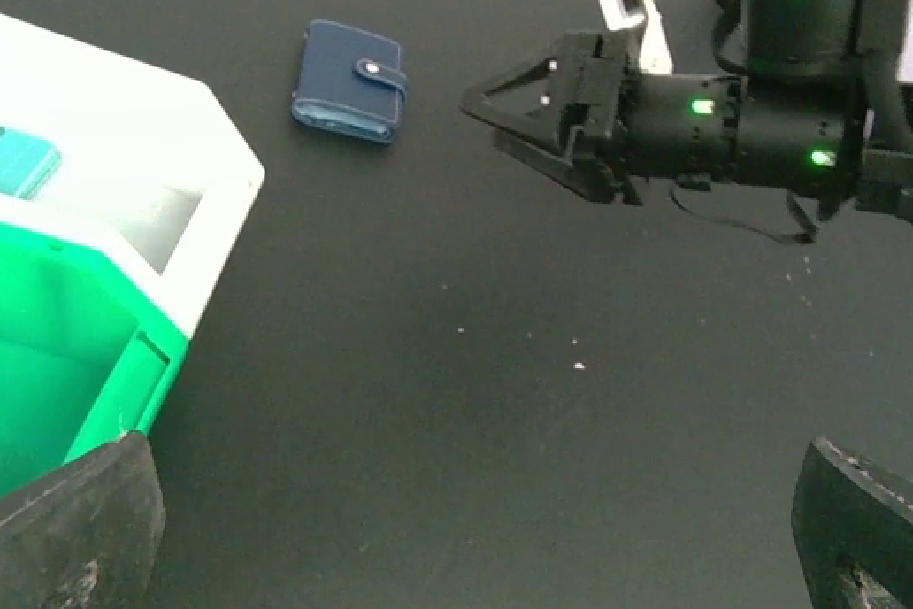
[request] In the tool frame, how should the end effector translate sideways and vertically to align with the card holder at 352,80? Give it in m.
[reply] 0.095 meters to the left, 0.042 meters down.
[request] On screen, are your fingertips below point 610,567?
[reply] No.
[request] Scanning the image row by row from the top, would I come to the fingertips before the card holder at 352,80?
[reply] No.
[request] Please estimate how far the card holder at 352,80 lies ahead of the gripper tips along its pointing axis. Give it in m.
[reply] Roughly 0.434 meters.
